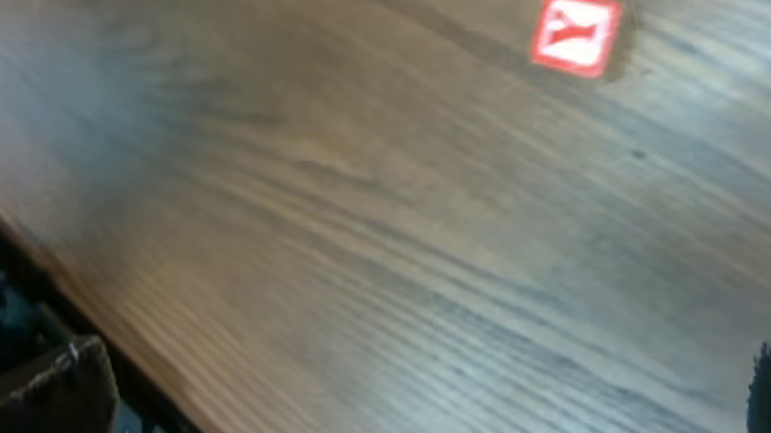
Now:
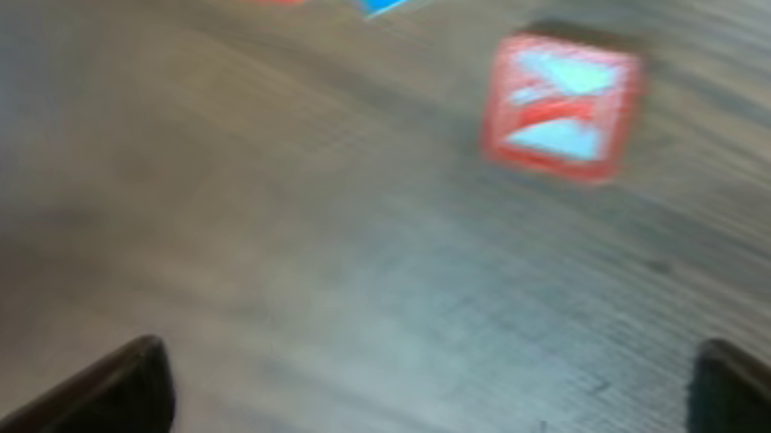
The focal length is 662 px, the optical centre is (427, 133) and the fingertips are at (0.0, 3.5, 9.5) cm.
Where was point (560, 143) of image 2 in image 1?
[573, 53]
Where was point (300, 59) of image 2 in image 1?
[428, 17]
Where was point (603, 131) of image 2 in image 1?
[598, 47]
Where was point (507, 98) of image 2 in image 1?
[546, 27]
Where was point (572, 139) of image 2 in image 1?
[580, 51]
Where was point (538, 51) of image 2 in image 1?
[566, 1]
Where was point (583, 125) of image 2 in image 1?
[587, 43]
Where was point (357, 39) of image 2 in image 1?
[466, 6]
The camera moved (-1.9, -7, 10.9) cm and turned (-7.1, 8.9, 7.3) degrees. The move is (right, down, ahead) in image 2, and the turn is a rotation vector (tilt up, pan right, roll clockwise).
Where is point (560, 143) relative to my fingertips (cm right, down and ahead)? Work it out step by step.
Same point in image 1: (573, 53)
Lens distortion: small
Corrected for the turn = (573, 53) rotated by (7.1, -8.9, -7.3) degrees = (454, -41)
Shift in y = -41 − 143 = -184 px
Pixels from centre = -41 − 133 = -174 px
Depth = (focal length × move down − pixels from centre × move ahead) ÷ shift = (662 × (-7) − (-174) × 10.9) ÷ (-184) = (-4634 − (-1896.6)) ÷ (-184) = -2737.4 ÷ (-184) = 14.9 cm
Right of the camera = (x − centre x) × depth ÷ focal length = (560 − 427) × 14.9 ÷ 662 = 3.0 cm
Down from the camera = (y − centre y) × depth ÷ focal length = (143 − 133) × 14.9 ÷ 662 = 0.2 cm
From the fingertips = (right, down, depth) − fingertips = (3.0, 0.2, 14.9) − (0.0, 3.5, 9.5) = (3.0, -3.3, 5.4) cm
Between the fingers? no
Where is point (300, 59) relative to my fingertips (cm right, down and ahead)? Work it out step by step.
Same point in image 1: (428, 17)
Lens distortion: small
Corrected for the turn = (428, 17) rotated by (7.1, -8.9, -7.3) degrees = (302, -64)
Shift in y = -64 − 59 = -123 px
Pixels from centre = -64 − 133 = -197 px
Depth = (focal length × move down − pixels from centre × move ahead) ÷ shift = (662 × (-7) − (-197) × 10.9) ÷ (-123) = (-4634 − (-2147.3)) ÷ (-123) = -2486.7 ÷ (-123) = 20.2 cm
Right of the camera = (x − centre x) × depth ÷ focal length = (300 − 427) × 20.2 ÷ 662 = -3.9 cm
Down from the camera = (y − centre y) × depth ÷ focal length = (59 − 133) × 20.2 ÷ 662 = -2.3 cm
From the fingertips = (right, down, depth) − fingertips = (-3.9, -2.3, 20.2) − (0.0, 3.5, 9.5) = (-3.9, -5.8, 10.7) cm
Between the fingers? no
